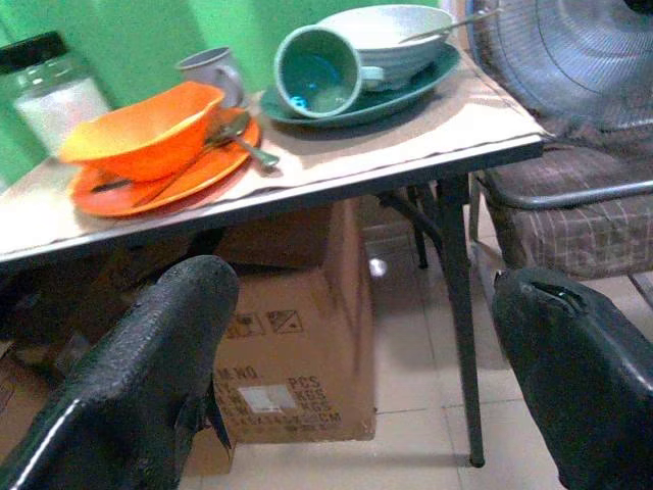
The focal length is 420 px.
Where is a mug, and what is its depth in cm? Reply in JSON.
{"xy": [320, 74], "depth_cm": 43.2}
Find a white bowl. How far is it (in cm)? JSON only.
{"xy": [374, 30], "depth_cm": 51.4}
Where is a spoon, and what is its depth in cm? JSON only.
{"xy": [432, 33], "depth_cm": 43.1}
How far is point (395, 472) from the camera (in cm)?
78.9
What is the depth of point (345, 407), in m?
0.787
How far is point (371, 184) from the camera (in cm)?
35.4
